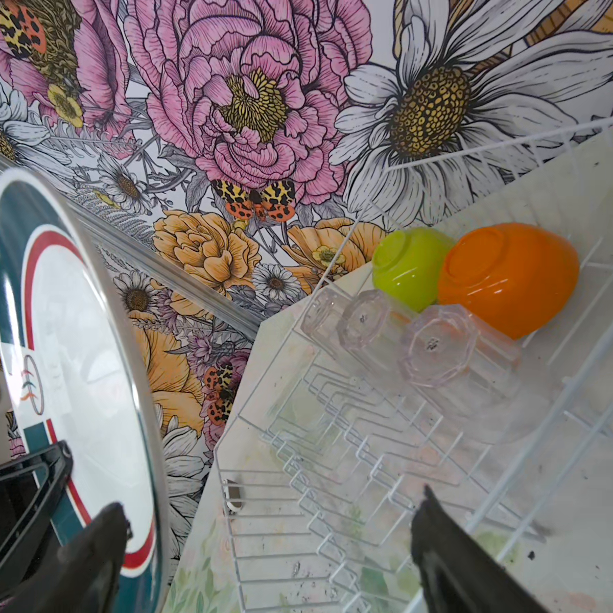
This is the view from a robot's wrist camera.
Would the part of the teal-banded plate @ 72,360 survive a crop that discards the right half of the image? Yes.
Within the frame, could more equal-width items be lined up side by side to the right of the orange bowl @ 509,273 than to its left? No.
